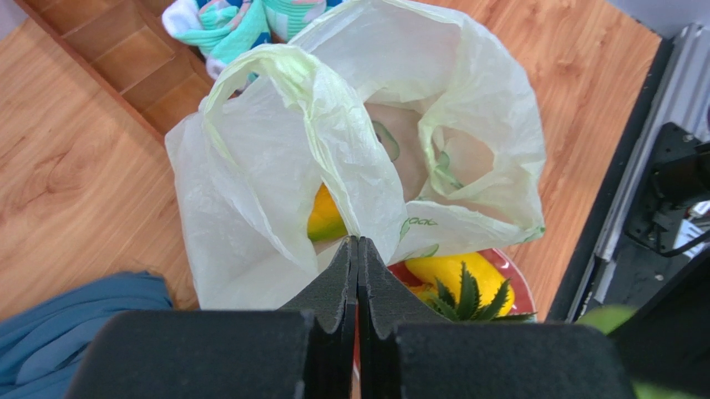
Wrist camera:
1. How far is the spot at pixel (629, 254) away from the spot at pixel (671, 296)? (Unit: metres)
0.404 meters
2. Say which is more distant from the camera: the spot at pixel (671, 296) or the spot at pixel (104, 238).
the spot at pixel (104, 238)
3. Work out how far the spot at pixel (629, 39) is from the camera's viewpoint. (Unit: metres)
0.563 meters
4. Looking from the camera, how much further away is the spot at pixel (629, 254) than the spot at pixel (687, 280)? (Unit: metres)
0.335 meters
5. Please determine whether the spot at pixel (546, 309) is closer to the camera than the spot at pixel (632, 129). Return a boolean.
true
